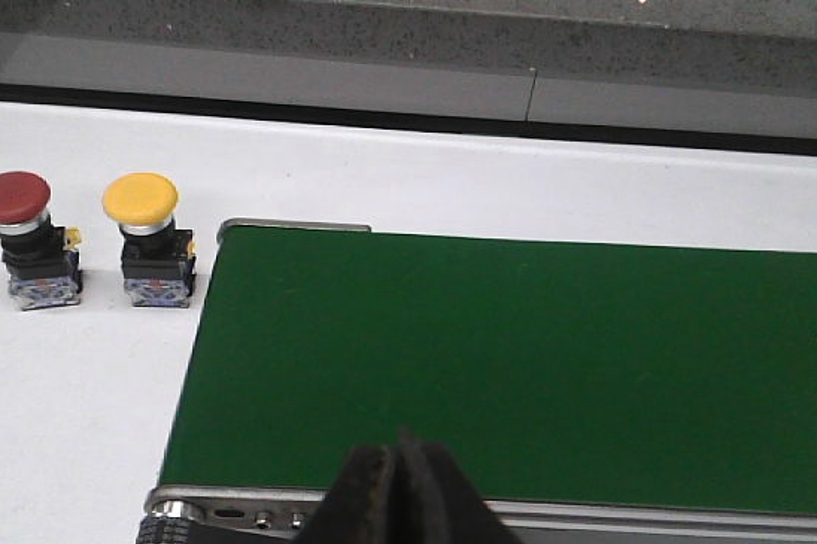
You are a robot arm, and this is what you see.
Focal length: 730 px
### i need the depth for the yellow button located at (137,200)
383 millimetres.

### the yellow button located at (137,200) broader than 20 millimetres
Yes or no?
Yes.

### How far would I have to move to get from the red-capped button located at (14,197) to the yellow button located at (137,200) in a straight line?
62 millimetres.

